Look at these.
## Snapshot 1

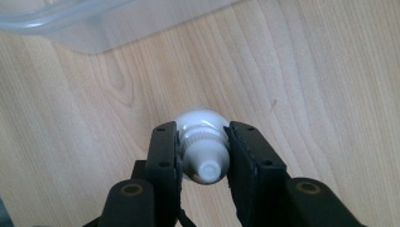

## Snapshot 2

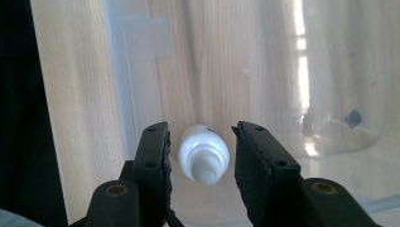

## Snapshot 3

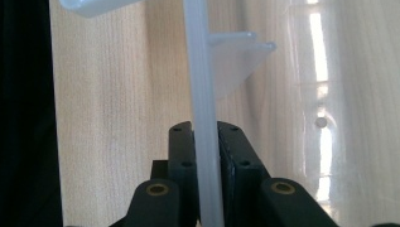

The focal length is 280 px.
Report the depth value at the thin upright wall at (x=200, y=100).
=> From where the picture was taken, the thin upright wall at (x=200, y=100) is about 6.0 centimeters away.
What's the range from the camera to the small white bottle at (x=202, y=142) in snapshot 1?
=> By my estimate, the small white bottle at (x=202, y=142) in snapshot 1 is 9.4 centimeters from the camera.
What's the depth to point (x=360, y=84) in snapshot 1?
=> The z-distance from the camera to point (x=360, y=84) in snapshot 1 is 22.1 centimeters.
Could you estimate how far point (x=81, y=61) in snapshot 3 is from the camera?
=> The estimated depth of point (x=81, y=61) in snapshot 3 from the camera is 16.3 centimeters.
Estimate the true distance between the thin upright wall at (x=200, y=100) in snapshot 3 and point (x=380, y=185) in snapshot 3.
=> Between the thin upright wall at (x=200, y=100) in snapshot 3 and point (x=380, y=185) in snapshot 3, the distance is 15.4 centimeters.
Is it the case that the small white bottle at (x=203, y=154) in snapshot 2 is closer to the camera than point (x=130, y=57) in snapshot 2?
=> Yes
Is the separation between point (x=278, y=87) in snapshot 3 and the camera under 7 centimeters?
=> No
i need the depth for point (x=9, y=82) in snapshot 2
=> The camera depth at point (x=9, y=82) in snapshot 2 is 23.0 centimeters.
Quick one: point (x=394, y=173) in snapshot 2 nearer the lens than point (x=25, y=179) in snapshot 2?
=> Yes
